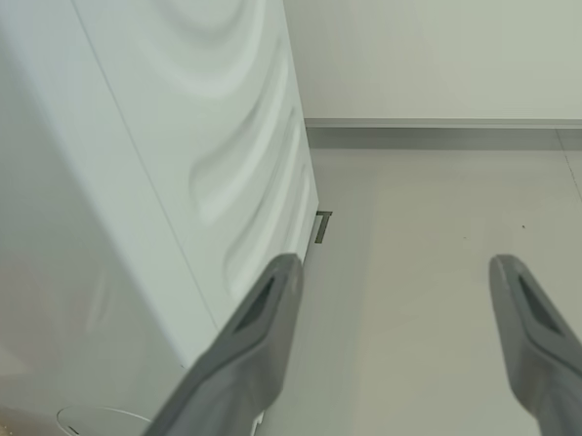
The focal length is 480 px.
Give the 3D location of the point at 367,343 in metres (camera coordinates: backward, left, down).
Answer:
(-0.617, -0.097, 0.165)

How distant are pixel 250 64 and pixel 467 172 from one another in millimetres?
514

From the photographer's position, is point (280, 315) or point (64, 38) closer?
point (280, 315)

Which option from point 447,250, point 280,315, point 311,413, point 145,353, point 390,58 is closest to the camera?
point 280,315

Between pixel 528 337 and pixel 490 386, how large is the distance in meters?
0.526

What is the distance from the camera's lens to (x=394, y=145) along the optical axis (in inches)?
38.98

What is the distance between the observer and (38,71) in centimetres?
24.9

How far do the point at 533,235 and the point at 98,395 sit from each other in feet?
2.070

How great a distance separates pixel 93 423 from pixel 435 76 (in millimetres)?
719

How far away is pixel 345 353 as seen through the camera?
0.611m

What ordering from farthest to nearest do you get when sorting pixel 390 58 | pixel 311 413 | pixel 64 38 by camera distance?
pixel 390 58, pixel 311 413, pixel 64 38

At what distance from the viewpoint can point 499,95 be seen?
82.6cm

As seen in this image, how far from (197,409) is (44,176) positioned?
0.787 ft

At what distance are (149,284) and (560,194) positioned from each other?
72.3 cm

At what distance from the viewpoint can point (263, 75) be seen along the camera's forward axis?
0.569m

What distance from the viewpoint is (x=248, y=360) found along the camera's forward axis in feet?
0.261

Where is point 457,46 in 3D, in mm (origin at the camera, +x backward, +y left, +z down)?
(-797, -274, -288)

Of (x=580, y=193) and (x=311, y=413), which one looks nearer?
(x=311, y=413)

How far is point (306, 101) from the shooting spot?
0.928m

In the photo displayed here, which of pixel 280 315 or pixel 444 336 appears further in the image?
pixel 444 336

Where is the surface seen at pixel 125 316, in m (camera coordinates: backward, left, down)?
(-0.350, 0.114, 0.069)

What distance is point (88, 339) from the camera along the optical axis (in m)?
0.375

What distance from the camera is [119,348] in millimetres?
378
